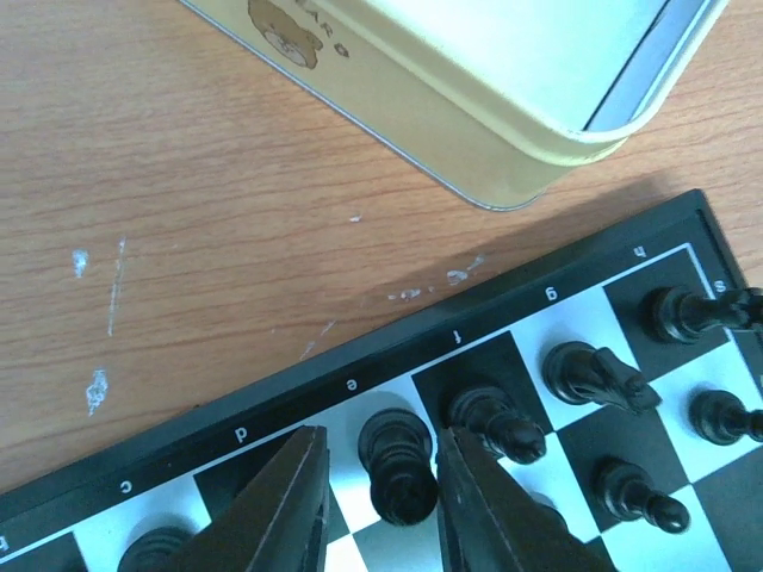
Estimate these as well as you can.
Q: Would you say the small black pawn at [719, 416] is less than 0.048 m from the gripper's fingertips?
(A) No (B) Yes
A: A
